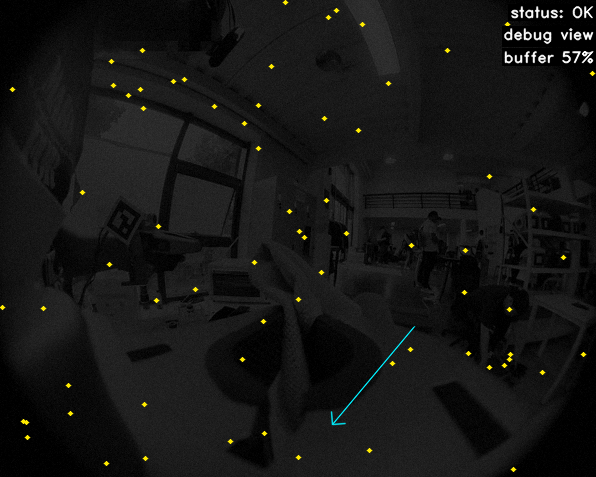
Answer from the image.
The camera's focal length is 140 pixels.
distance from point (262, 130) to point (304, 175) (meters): 1.14
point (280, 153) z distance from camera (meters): 2.05
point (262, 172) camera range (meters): 1.81
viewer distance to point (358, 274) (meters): 3.62
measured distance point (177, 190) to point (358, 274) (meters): 4.14
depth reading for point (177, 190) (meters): 1.26
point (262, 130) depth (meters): 1.69
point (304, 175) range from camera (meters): 2.59
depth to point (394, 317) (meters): 1.54
